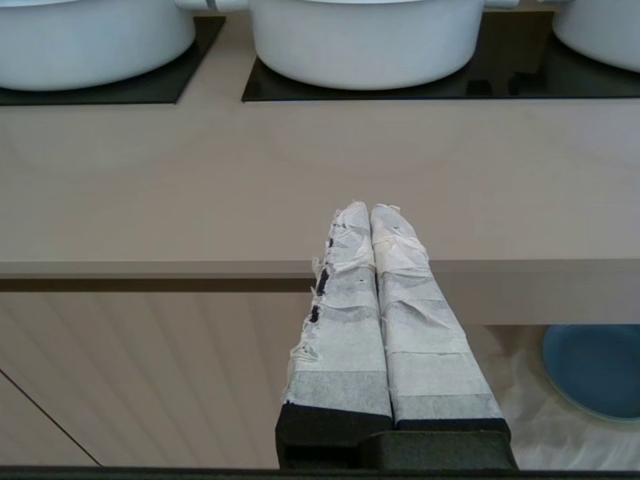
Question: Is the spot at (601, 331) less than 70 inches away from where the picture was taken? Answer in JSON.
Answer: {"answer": true}

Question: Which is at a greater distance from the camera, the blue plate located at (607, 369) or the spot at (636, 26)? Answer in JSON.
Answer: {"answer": "blue plate located at (607, 369)"}

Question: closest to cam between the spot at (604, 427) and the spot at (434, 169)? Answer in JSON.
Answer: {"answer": "spot at (434, 169)"}

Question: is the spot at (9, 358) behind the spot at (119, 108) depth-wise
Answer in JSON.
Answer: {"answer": false}

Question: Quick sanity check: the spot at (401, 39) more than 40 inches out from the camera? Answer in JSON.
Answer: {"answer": false}

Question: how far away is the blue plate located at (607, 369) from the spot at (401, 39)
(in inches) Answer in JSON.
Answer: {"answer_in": 24.3}

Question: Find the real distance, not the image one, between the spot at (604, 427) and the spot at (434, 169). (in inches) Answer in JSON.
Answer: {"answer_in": 20.7}

